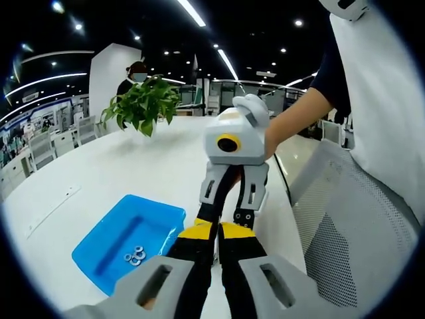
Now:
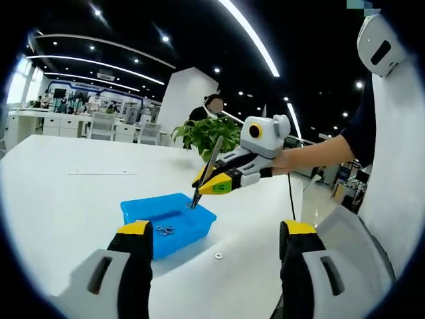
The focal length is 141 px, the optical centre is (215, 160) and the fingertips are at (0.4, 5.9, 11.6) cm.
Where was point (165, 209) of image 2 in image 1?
[122, 224]
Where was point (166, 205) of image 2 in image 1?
[121, 219]
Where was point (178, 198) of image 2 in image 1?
[130, 201]
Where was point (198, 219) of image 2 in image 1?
[165, 221]
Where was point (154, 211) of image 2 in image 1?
[110, 237]
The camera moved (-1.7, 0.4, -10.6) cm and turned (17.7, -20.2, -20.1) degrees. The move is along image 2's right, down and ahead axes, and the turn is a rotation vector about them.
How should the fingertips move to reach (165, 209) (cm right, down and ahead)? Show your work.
Match in image 1: (122, 224)
Lens distortion: large, but it has little effect on this depth
Without the rotation = (122, 224) rotated by (-17.7, 20.2, 20.1) degrees = (151, 238)
Shift in y = 238 - 209 = 29 px
Pixels from centre = 238 - 160 = 78 px
Depth = (focal length * move down - pixels from centre * move ahead) / shift = (141 * 0.4 - 78 * (-10.6)) / 29 = (56.4 - (-826.8)) / 29 = 883.2 / 29 = 30.5 cm
Right of the camera: about -11.8 cm
Down from the camera: about 11.5 cm
Offset = (right, down, depth) - fingertips = (-11.8, 11.5, 30.5) - (0.4, 5.9, 11.6) = (-12.2, 5.6, 18.9) cm
Is that point where the fingertips would close? no
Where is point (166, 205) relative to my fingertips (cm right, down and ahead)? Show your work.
Match in image 1: (121, 219)
Lens distortion: large, but it has little effect on this depth
Without the rotation = (121, 219) rotated by (-17.7, 20.2, 20.1) degrees = (152, 232)
Shift in y = 232 - 205 = 27 px
Pixels from centre = 232 - 160 = 72 px
Depth = (focal length * move down - pixels from centre * move ahead) / shift = (141 * 0.4 - 72 * (-10.6)) / 27 = (56.4 - (-763.2)) / 27 = 819.6 / 27 = 30.4 cm
Right of the camera: about -11.5 cm
Down from the camera: about 10.6 cm
Offset = (right, down, depth) - fingertips = (-11.5, 10.6, 30.4) - (0.4, 5.9, 11.6) = (-11.9, 4.7, 18.8) cm
Is that point where the fingertips would close? no
